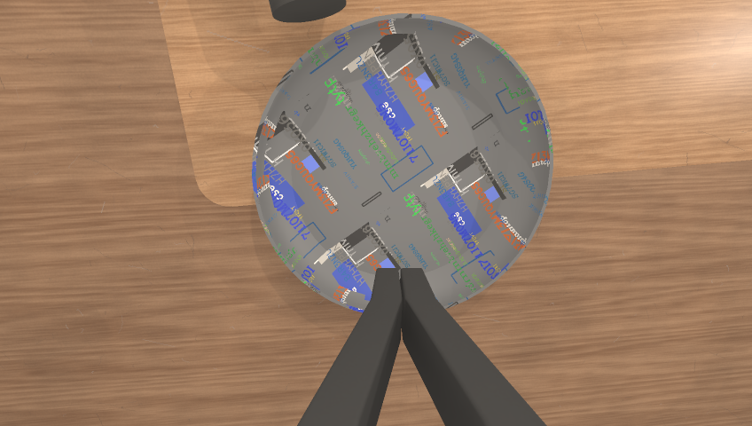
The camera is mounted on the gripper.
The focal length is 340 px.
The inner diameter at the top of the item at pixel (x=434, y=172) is 146 mm.
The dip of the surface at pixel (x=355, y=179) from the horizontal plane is 0 degrees.
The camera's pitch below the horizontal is 74 degrees.
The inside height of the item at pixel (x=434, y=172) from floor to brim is 17 mm.
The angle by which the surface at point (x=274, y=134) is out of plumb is 42 degrees.
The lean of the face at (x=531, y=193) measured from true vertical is 35 degrees.
